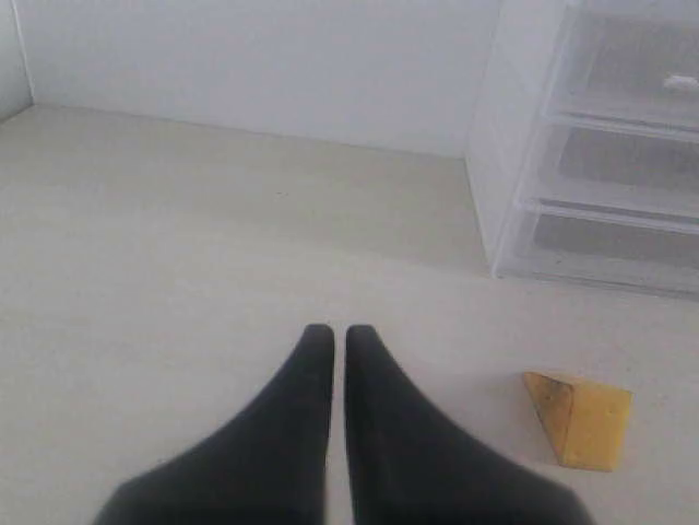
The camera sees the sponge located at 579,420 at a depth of 30.9 cm.
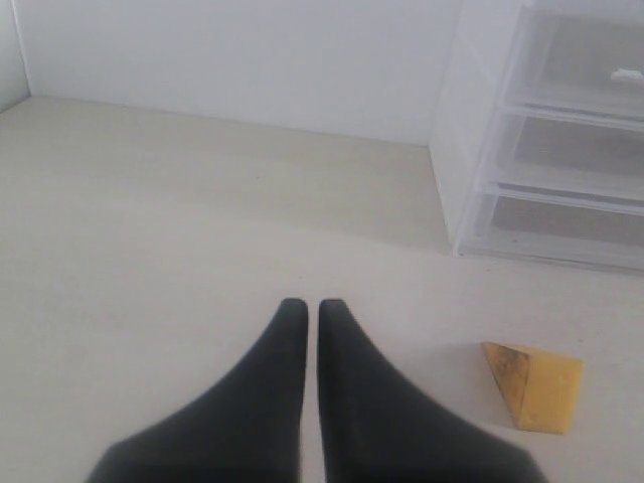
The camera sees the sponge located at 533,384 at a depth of 30.9 cm.
